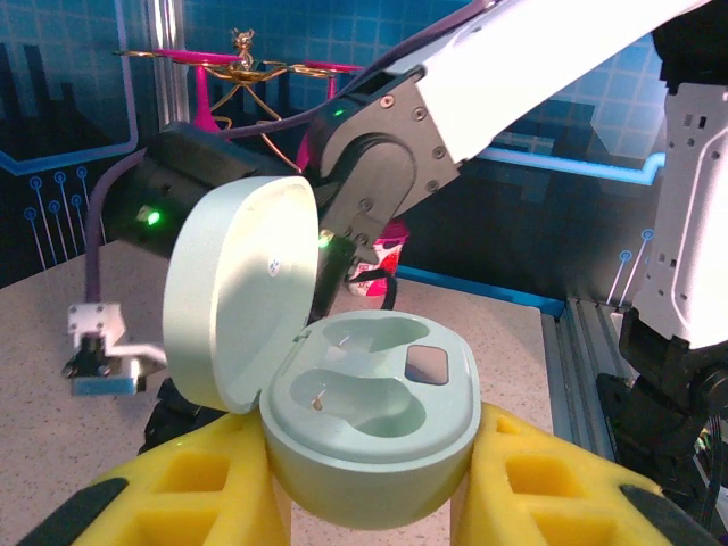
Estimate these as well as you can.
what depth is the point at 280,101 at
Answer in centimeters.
Around 74.3 centimeters.
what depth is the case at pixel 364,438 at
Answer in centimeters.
Around 7.4 centimeters.
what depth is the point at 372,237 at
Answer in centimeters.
Around 22.7 centimeters.
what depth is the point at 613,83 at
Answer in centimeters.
Around 58.8 centimeters.
